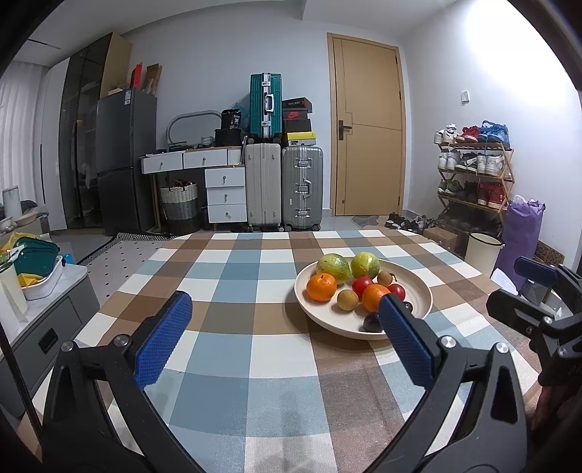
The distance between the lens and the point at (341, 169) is 2829 mm.
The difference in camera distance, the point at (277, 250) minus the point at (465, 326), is 303 mm.
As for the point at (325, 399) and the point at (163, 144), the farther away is the point at (163, 144).
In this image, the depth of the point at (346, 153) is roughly 2769 mm.
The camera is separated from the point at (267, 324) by 285 mm.
